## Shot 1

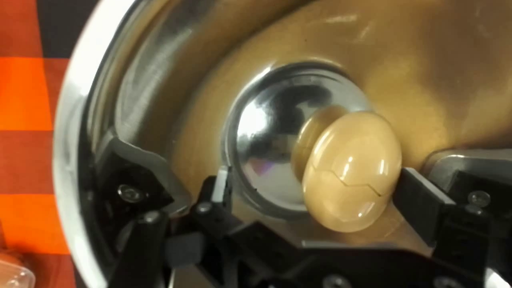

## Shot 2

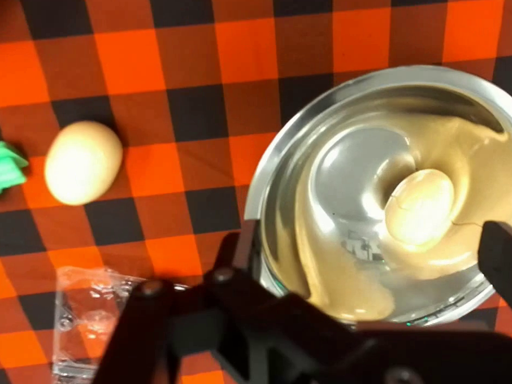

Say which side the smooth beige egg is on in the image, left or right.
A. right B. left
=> B.
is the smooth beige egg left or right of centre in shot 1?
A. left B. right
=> B.
